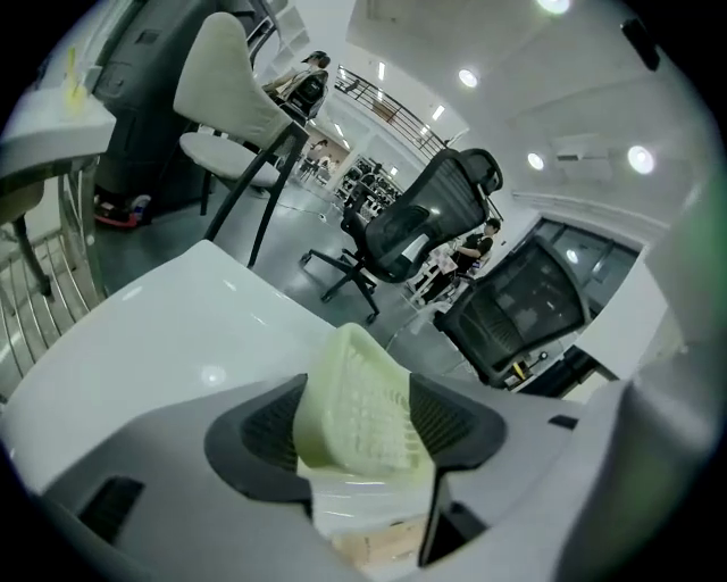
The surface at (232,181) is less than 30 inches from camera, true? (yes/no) yes
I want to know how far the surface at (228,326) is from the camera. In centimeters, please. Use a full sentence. Looking through the camera, the surface at (228,326) is about 9 centimeters away.
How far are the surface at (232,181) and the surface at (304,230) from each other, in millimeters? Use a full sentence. The real-world distance between the surface at (232,181) and the surface at (304,230) is approximately 1231 millimeters.
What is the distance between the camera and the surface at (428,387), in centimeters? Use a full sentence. The surface at (428,387) sits 8 centimeters from the camera.
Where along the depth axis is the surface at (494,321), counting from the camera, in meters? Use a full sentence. From the viewpoint of this photo, the surface at (494,321) is 0.69 meters away.
